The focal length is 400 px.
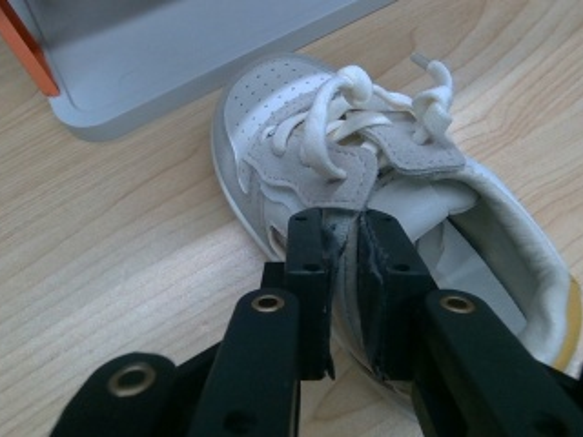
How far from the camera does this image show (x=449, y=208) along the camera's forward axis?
0.11 meters

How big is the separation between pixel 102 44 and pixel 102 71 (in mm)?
20

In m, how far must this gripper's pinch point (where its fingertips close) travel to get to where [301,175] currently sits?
0.02

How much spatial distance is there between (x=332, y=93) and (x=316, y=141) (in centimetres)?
2.1

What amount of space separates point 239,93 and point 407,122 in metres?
0.07

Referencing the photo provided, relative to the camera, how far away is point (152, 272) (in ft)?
0.55

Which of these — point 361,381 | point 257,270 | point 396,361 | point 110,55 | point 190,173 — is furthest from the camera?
point 110,55

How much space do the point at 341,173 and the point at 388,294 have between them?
0.04 meters

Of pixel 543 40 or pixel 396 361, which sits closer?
pixel 396 361

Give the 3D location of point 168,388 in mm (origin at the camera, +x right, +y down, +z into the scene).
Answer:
(-18, 24, 57)

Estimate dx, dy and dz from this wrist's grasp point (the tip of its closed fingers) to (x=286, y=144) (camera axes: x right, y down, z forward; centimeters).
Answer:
(-1.4, -3.0, 1.1)

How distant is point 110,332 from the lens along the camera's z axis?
160mm

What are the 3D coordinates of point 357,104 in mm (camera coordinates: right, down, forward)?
(21, -36, 124)

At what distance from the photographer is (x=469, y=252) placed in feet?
0.45

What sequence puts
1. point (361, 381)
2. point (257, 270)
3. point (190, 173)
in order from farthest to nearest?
point (190, 173)
point (257, 270)
point (361, 381)

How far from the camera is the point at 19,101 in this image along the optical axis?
0.21 metres

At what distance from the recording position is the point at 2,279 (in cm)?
17.2

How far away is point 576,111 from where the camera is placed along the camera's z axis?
18.6cm

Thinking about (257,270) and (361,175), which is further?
(257,270)

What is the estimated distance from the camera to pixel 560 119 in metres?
0.18

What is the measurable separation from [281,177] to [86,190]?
0.379 ft

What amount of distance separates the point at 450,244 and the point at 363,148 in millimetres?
54

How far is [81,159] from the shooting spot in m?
0.20

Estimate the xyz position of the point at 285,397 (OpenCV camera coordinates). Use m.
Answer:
(-0.001, 0.024, 0.052)

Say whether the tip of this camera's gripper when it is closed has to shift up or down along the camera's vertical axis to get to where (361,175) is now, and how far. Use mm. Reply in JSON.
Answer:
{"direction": "up", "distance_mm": 18}

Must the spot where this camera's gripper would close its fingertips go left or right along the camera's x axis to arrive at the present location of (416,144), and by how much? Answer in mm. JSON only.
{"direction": "right", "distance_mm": 22}
